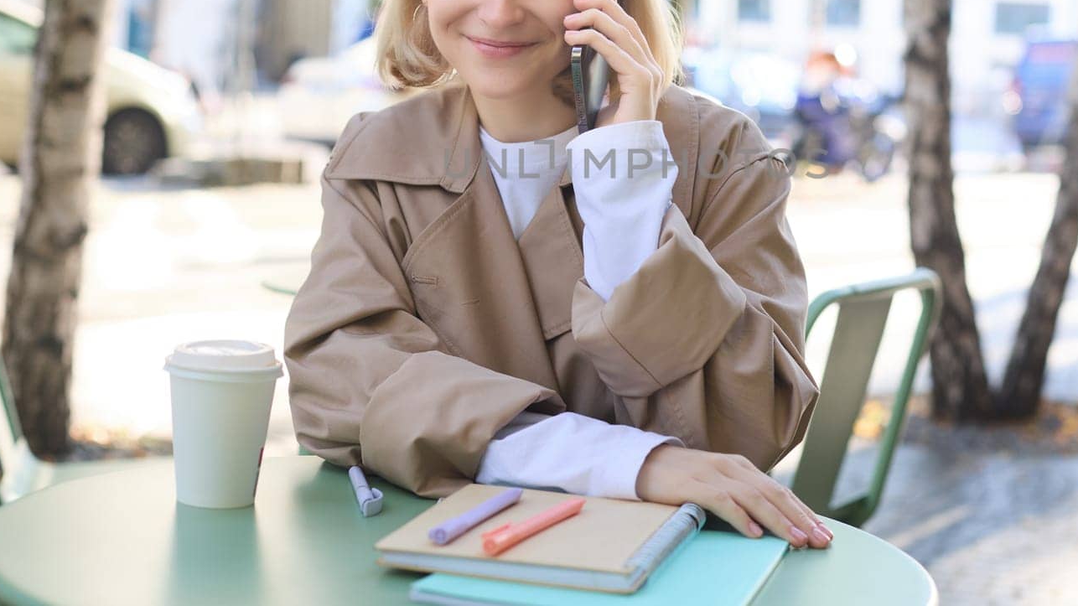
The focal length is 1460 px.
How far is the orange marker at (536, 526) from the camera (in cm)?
145.3
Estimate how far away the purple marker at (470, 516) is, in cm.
149.4
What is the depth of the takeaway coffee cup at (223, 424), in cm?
166.3
